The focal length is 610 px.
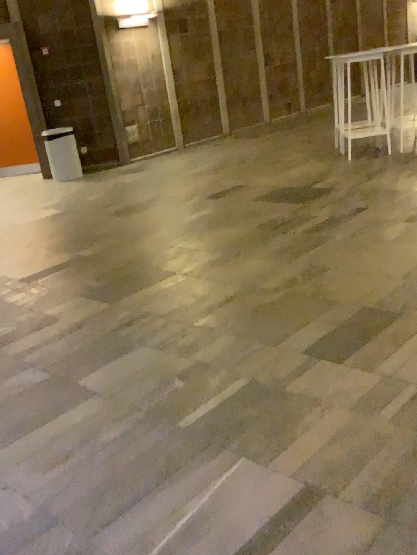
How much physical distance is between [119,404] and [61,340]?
91cm

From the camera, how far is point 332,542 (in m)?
1.80

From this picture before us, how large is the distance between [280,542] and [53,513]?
31.5 inches

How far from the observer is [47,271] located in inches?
189

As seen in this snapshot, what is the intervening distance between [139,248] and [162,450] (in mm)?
2806

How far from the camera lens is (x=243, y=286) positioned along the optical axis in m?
3.90

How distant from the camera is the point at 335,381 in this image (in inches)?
105

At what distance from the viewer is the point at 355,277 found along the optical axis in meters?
3.75

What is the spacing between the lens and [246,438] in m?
2.36

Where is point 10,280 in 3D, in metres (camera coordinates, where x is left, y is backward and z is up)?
(1.54, -4.76, -0.02)

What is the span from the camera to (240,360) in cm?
299

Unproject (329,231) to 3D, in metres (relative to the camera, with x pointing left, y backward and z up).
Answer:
(-0.93, -4.69, 0.35)

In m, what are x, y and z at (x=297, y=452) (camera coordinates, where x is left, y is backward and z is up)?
(-0.33, -2.22, -0.64)

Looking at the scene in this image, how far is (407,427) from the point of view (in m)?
2.27

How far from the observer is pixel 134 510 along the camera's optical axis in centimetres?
205
